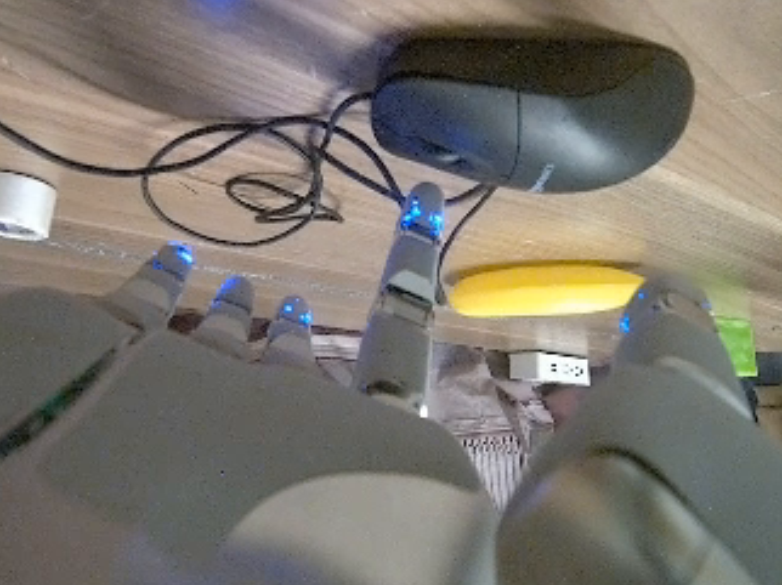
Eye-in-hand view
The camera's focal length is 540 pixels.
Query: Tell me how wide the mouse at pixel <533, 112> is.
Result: About 4.6 cm, judging by the image.
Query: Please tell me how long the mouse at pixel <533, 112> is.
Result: Around 10.2 cm, longest side.
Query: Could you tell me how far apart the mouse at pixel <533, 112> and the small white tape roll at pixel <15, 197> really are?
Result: Roughly 27.2 cm.
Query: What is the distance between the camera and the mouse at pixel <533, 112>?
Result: The mouse at pixel <533, 112> sits about 16.1 cm away.
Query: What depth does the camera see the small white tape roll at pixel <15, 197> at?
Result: Roughly 29.3 cm from the viewpoint.
